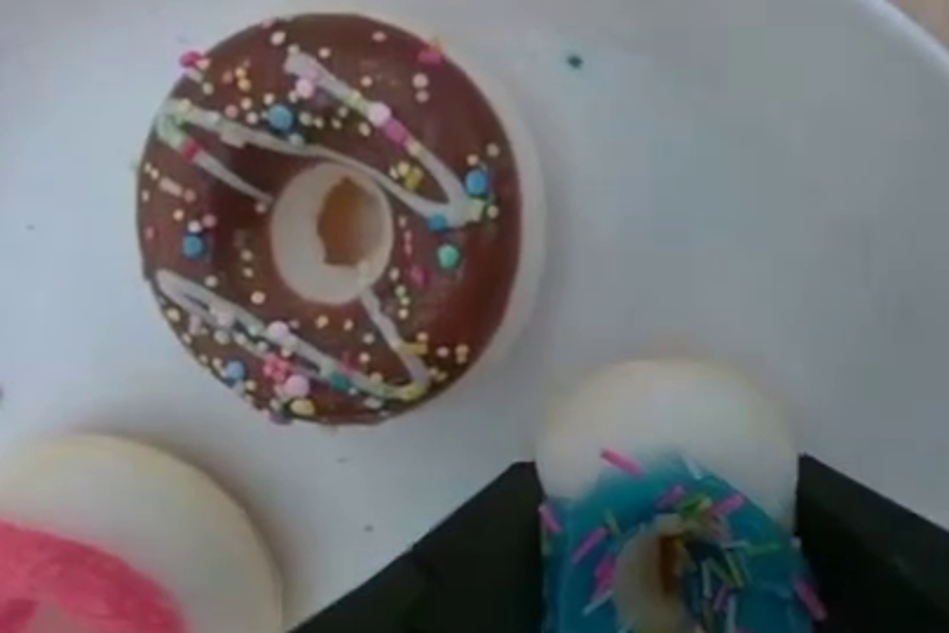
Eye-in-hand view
Which way and how far, horizontally and vertically, to line the fingers up with the tiny chocolate donut at (331, 212)? Answer: Centering the claw on the tiny chocolate donut at (331, 212) means moving it 1.6 in to the left and 1.6 in up.
How far do the arm's fingertips sit from the tiny red-topped donut at (83, 582)? Answer: Distance from the claw tips to the tiny red-topped donut at (83, 582) is estimated at 3.0 in.
How much should the hand move in the plane at right angles to the fingers to point right at the plate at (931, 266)? Answer: To point right at the plate, I need to shift 1.2 in to the right and 1.3 in up.
